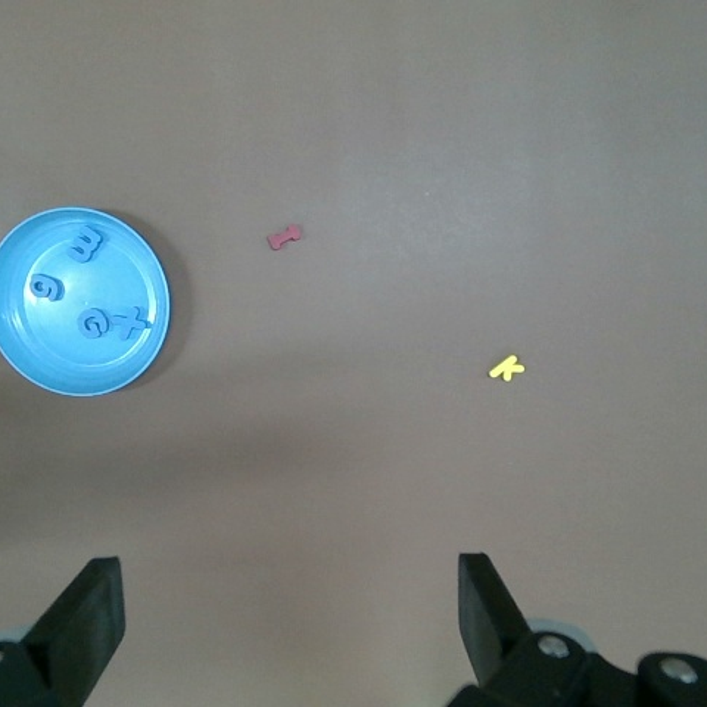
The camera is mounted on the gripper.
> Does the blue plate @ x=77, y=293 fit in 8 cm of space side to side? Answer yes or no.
No.
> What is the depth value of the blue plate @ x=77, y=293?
61.2 cm.
